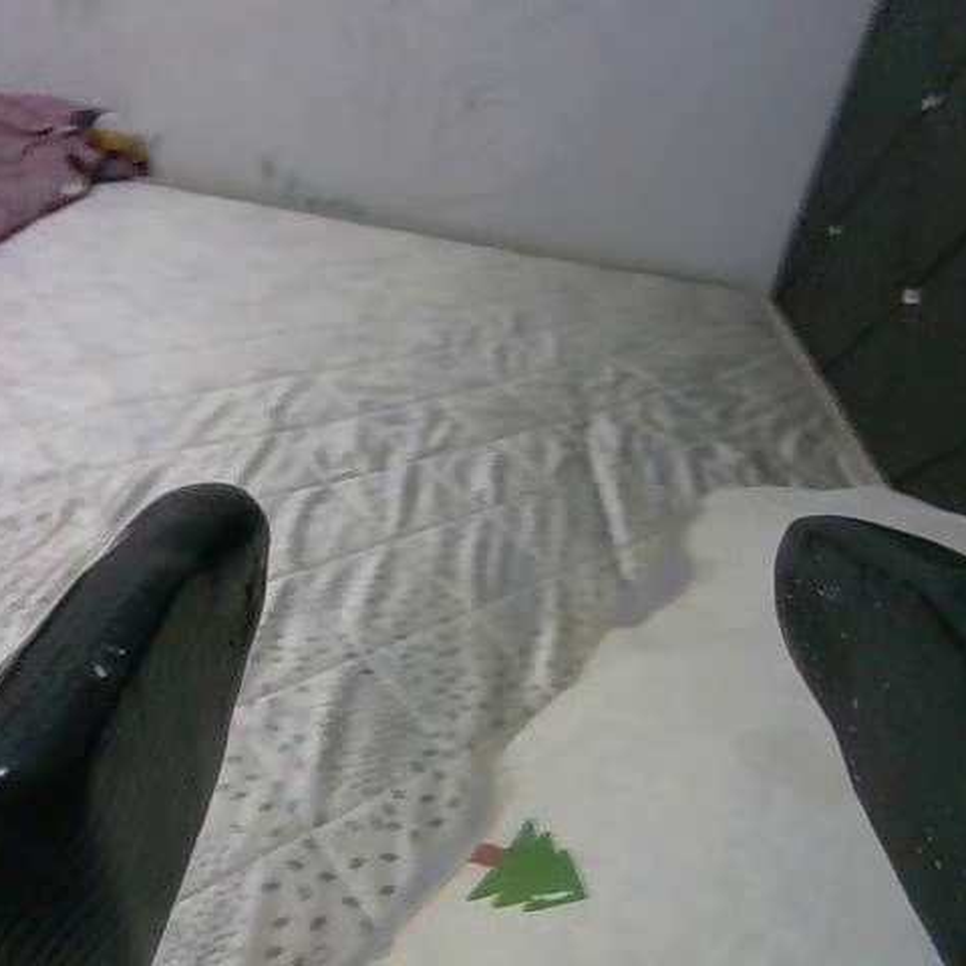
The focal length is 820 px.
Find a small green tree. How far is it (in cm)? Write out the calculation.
Pixel: (536, 876)
Edge pixels: (481, 880), (568, 857)
Apparent span = √((568 − 481)² + (880 − 857)²) = 90 px
Physical span ≈ 3.7 cm
Distance = focal length × physical span / apparent span = 820 × 3.7 / 90 = 33.7 cm
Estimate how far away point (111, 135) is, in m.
1.240
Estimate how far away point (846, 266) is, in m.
1.021
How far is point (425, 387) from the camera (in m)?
0.879
